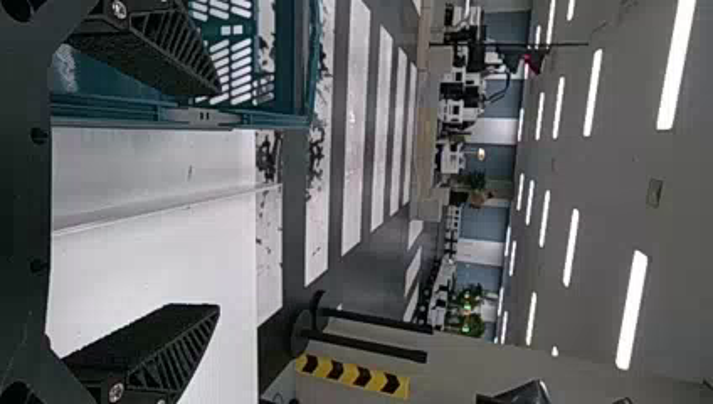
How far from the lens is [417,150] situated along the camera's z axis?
669.1 cm

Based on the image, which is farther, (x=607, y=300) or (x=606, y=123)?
(x=606, y=123)

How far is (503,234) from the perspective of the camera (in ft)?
44.456

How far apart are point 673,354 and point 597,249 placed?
2014 millimetres

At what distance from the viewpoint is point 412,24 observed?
540.5 centimetres

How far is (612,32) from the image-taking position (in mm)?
4806

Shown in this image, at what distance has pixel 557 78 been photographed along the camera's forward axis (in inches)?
314.11

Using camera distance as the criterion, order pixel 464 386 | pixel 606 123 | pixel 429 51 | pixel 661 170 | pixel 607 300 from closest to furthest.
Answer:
pixel 464 386
pixel 661 170
pixel 607 300
pixel 606 123
pixel 429 51

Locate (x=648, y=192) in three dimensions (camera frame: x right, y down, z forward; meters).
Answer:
(2.781, -0.072, 3.445)

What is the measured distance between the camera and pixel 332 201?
291.9 centimetres

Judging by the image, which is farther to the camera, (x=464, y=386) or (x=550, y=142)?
(x=550, y=142)

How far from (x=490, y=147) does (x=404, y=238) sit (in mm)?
8525

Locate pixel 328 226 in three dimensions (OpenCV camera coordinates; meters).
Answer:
(-0.222, 0.208, 2.918)

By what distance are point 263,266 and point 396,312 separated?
4628 mm

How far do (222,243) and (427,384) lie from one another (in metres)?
2.248

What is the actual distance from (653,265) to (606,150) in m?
1.964

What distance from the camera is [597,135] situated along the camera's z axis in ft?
16.643

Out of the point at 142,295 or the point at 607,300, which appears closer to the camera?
the point at 142,295

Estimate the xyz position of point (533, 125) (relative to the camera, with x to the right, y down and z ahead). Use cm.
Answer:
(502.3, -212.5, 1029.2)

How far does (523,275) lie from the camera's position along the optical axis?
950.8 cm

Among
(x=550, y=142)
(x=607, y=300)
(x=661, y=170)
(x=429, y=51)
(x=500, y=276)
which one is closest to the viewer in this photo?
(x=661, y=170)

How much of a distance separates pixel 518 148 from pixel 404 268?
868.8 cm

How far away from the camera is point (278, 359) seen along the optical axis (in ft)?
7.524
